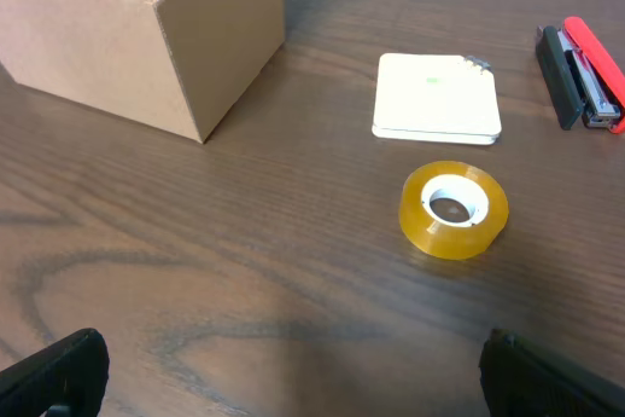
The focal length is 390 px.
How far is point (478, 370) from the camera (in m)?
0.180
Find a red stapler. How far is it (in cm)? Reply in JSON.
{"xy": [590, 90], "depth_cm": 25.4}
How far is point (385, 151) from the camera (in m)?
0.259
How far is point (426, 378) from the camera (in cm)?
18.0
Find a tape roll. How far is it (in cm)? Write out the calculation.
Pixel: (451, 239)
Endpoints: (402, 201), (505, 220)
Apparent size = sqrt((505 - 402)**2 + (220 - 201)**2) = 105 px
Real size ~ 5.4 cm
Distance = focal length * real size / apparent size = 390 * 5.4 / 105 = 20.1 cm
